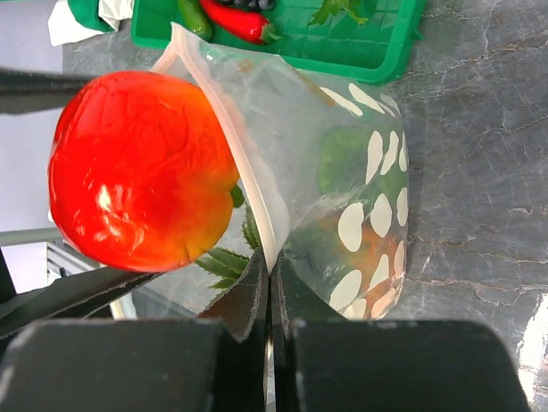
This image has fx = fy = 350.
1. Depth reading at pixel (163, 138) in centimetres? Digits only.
11.1
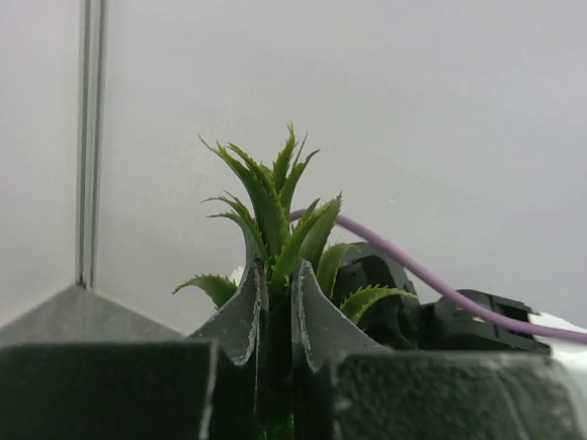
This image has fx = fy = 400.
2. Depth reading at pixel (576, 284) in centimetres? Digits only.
55.7
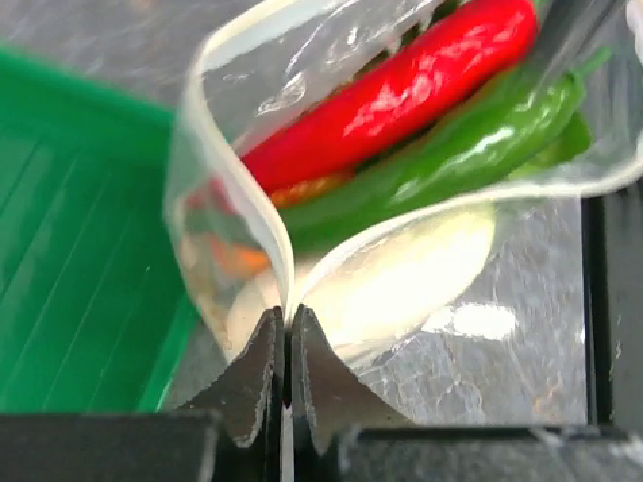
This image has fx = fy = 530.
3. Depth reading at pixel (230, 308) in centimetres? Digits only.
19.4
